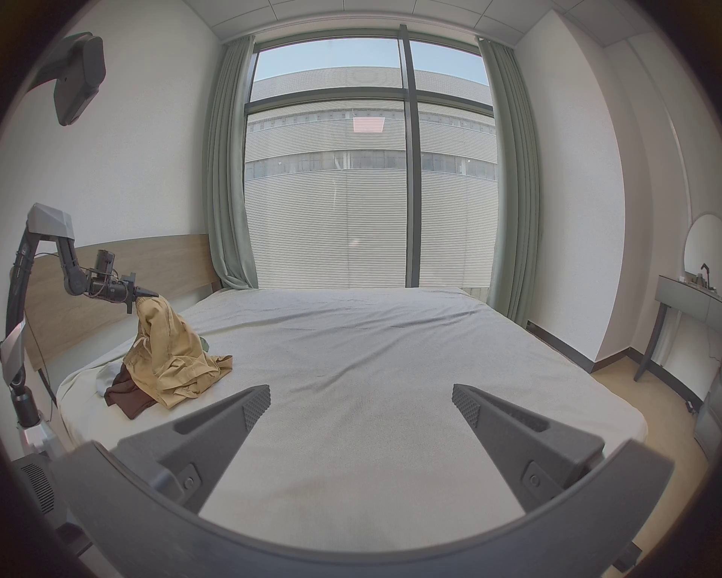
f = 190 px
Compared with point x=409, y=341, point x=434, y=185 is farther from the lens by 2 feet.
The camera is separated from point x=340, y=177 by 5 feet.
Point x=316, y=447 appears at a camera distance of 1 foot.
